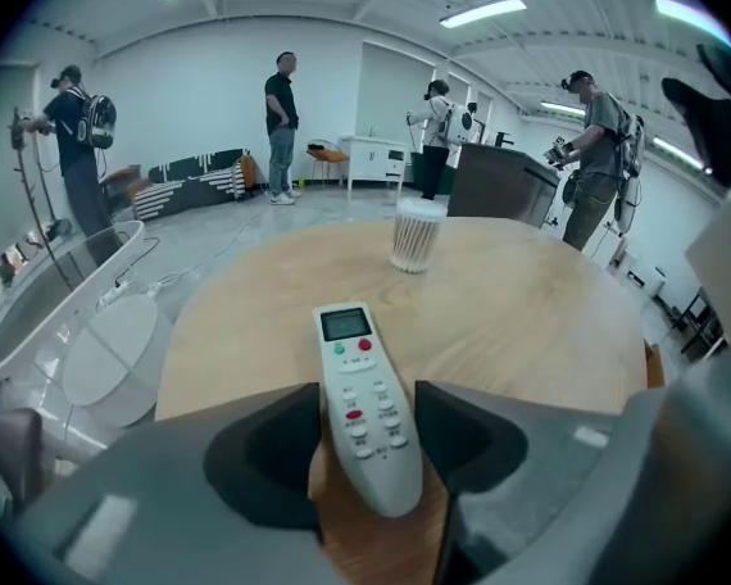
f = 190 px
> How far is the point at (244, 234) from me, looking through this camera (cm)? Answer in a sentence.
The range from the camera to the point at (244, 234) is 128.8cm.
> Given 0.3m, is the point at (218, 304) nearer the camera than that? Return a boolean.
True
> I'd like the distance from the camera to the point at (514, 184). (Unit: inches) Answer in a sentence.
The camera is separated from the point at (514, 184) by 32.5in.
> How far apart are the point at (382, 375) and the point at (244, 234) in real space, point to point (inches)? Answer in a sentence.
The segment joining the point at (382, 375) and the point at (244, 234) has a length of 62.4in.
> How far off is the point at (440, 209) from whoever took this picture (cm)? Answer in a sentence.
In camera coordinates, the point at (440, 209) has a depth of 19.1cm.
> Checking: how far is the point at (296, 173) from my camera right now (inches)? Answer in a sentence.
Along the camera's viewing axis, the point at (296, 173) is 104.7in out.
